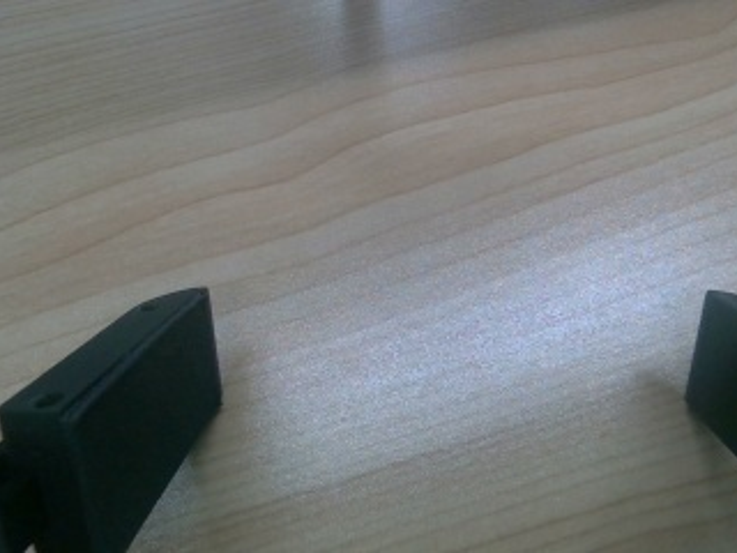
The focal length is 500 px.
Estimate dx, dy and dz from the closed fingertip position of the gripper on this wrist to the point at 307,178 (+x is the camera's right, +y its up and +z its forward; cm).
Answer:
(-3.4, 3.1, 1.2)

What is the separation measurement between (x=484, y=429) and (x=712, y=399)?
40mm

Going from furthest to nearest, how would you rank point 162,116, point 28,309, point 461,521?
point 162,116 → point 28,309 → point 461,521

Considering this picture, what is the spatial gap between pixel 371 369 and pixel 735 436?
0.206 ft

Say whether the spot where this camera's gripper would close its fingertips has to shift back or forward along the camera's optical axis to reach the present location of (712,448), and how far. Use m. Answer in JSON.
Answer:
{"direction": "back", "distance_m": 0.023}

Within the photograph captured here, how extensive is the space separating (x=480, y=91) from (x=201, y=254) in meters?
0.084

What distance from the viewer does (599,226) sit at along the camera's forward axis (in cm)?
11.3

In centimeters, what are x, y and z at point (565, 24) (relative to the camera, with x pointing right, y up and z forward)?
(5.9, 7.6, 14.5)

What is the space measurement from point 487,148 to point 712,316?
0.069 metres

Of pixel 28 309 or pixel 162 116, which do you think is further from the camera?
pixel 162 116

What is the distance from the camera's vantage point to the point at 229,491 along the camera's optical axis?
0.093m

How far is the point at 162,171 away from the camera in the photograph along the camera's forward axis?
12.8 cm

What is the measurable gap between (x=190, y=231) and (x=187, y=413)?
54 millimetres

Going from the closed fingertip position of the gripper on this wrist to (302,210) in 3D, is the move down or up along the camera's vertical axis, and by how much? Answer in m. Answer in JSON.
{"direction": "up", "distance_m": 0.023}

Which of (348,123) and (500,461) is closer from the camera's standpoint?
(500,461)

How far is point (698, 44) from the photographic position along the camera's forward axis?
13.8cm

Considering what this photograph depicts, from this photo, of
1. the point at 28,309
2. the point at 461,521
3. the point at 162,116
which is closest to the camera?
the point at 461,521

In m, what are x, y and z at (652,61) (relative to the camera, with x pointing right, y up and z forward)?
(0.081, 0.062, 0.136)

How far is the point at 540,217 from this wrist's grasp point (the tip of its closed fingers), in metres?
0.030

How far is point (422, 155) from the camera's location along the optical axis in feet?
0.412

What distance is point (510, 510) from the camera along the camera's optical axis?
0.289 feet

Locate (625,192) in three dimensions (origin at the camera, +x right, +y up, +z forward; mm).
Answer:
(63, 21, 117)

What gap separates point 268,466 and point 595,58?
0.445ft

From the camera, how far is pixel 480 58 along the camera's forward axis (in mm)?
140

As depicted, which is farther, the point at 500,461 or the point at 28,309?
the point at 28,309

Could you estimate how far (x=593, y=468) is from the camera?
0.295 ft

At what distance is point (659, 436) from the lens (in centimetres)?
9.1
